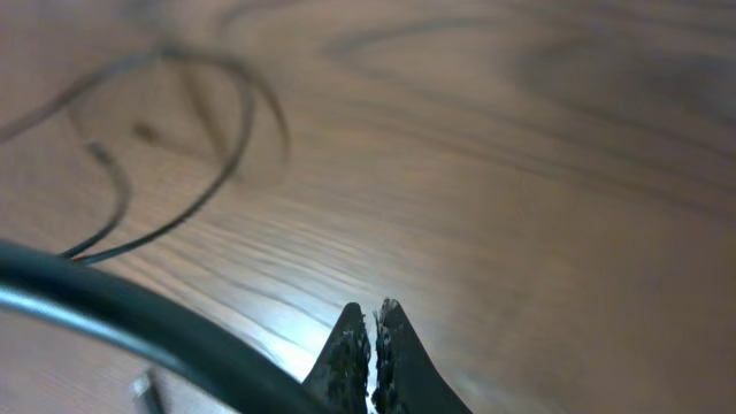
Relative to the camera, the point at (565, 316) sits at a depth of 24 centimeters.
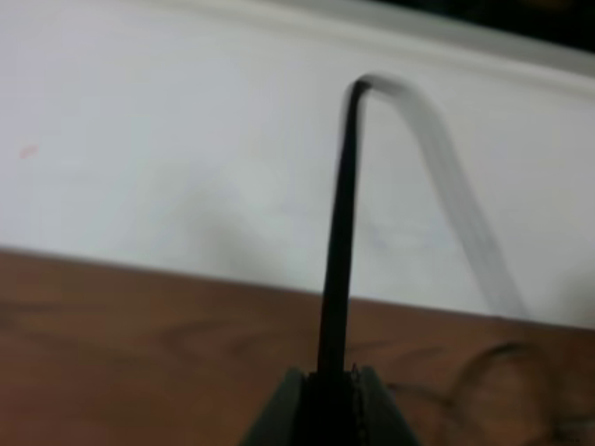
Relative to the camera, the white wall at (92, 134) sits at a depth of 49 centimeters.
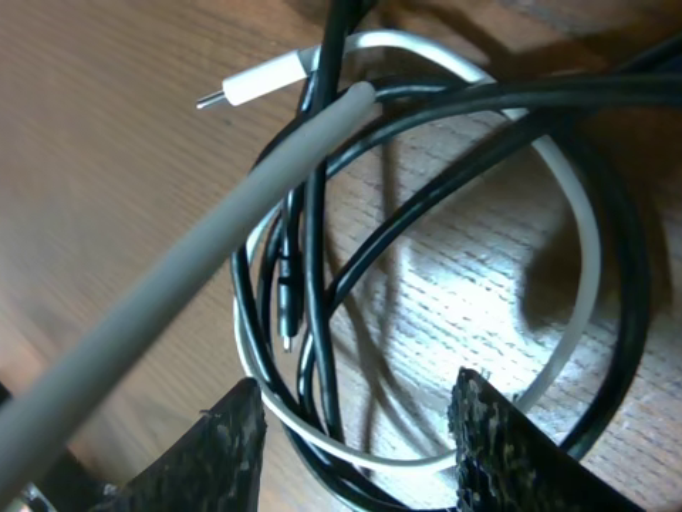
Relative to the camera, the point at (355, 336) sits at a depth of 14 centimeters.
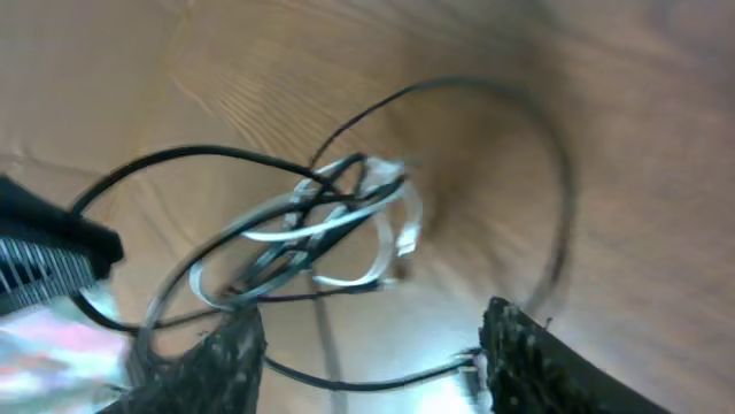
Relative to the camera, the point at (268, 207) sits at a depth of 48 centimeters.
